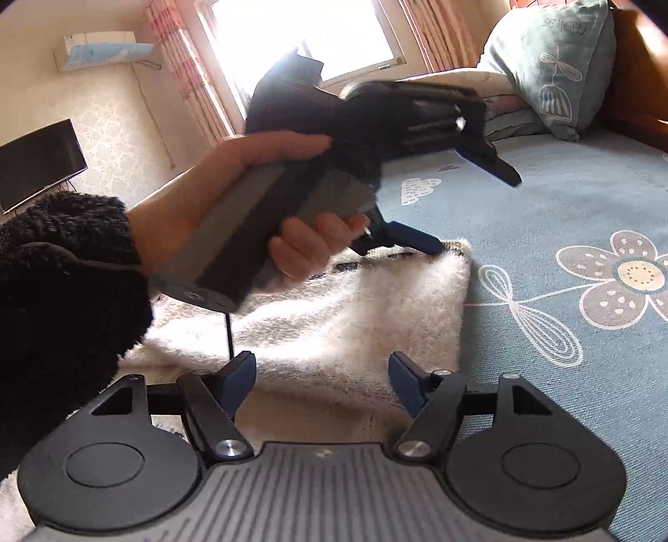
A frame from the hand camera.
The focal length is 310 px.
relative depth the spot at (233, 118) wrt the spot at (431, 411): 228.1 centimetres
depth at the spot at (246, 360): 12.0 centimetres
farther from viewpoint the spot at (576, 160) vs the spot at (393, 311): The spot at (576, 160)
